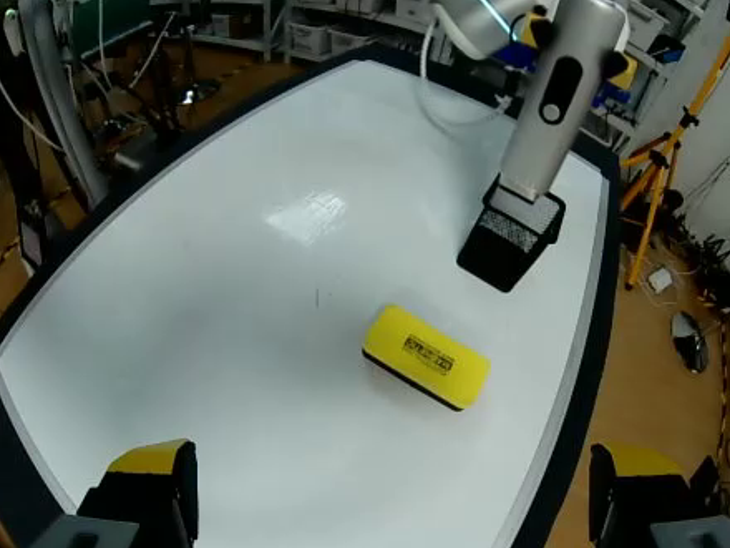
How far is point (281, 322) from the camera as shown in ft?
1.061

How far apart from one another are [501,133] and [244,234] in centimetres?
46.8

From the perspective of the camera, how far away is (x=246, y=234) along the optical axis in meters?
0.378

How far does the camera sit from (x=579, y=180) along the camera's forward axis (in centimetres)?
51.8

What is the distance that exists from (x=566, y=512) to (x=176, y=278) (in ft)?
4.265

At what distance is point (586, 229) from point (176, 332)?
547 mm

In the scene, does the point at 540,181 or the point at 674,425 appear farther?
the point at 674,425

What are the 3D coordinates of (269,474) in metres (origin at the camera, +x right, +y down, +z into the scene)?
(-0.082, 0.161, 0.246)

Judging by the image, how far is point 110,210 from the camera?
0.389 meters

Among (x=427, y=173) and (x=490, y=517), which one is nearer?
(x=490, y=517)

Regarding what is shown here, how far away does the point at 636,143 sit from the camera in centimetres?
157.5

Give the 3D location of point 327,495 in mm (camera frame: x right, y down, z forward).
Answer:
(-34, 177, 241)

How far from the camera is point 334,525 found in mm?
226

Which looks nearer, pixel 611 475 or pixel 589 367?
pixel 611 475

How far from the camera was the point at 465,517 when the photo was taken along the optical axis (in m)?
0.234

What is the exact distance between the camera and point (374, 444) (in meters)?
0.268

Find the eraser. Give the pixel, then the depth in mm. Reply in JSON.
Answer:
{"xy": [425, 356], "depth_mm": 292}

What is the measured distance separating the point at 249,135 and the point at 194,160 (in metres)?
0.092
